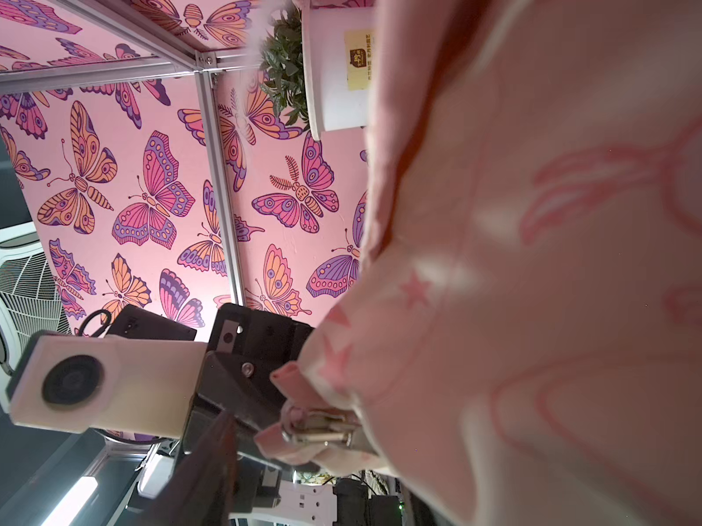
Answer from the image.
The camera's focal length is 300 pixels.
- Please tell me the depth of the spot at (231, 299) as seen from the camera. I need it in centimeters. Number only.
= 75.9
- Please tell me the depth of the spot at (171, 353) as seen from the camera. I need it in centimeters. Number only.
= 15.4
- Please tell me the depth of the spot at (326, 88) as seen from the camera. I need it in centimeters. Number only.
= 37.9
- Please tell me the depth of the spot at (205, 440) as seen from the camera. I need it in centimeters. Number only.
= 8.0
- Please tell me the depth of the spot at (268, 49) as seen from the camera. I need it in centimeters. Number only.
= 36.3
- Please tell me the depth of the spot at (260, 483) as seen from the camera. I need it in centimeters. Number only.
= 6.5
